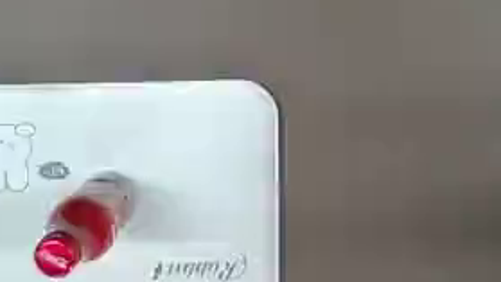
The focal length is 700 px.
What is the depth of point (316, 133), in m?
0.62
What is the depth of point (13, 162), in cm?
63.0
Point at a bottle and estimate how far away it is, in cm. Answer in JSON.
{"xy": [92, 216], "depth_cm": 50.5}
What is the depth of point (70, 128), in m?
0.62
